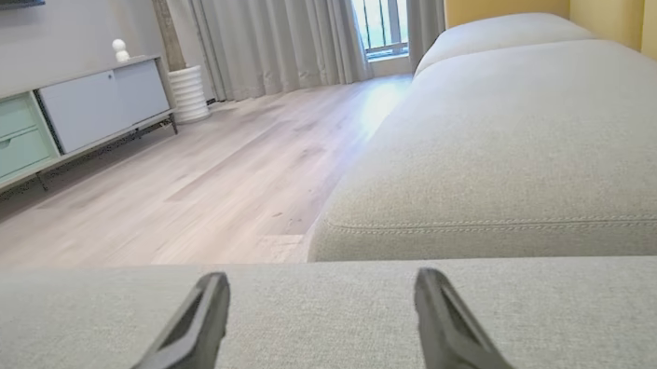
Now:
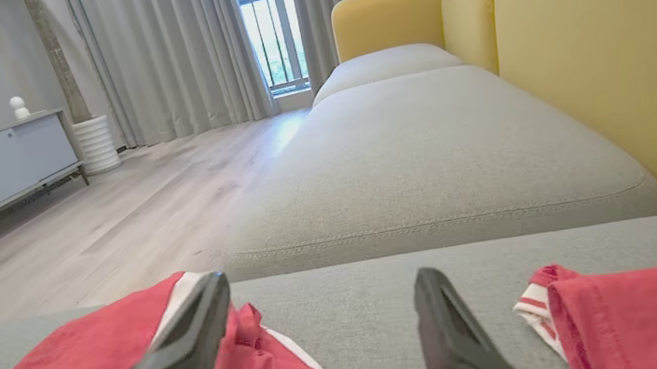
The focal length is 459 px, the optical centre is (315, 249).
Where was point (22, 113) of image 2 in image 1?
[123, 56]
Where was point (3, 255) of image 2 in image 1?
[93, 193]
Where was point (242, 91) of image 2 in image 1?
[337, 52]
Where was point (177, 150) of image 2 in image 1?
[265, 107]
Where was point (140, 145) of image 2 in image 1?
[229, 99]
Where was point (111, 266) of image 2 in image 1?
[192, 216]
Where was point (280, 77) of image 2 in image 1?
[377, 40]
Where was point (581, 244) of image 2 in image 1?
out of view
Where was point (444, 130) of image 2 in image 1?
[591, 111]
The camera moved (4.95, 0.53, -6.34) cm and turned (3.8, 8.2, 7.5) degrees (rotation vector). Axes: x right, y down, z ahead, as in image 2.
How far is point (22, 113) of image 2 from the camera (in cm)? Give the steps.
Match in image 1: (123, 56)
Lens distortion: small
Without the rotation = (123, 56) rotated by (-3.8, -8.2, -7.5) degrees = (23, 110)
Parallax in y = 110 - 113 = -3 px, too small to triangulate
Depth ≈ 277.1 cm
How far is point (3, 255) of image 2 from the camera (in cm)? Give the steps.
Match in image 1: (93, 193)
Lens distortion: small
Without the rotation = (93, 193) rotated by (-3.8, -8.2, -7.5) degrees = (3, 256)
Parallax in y = 256 - 255 = 1 px, too small to triangulate
Depth ≈ 200.4 cm
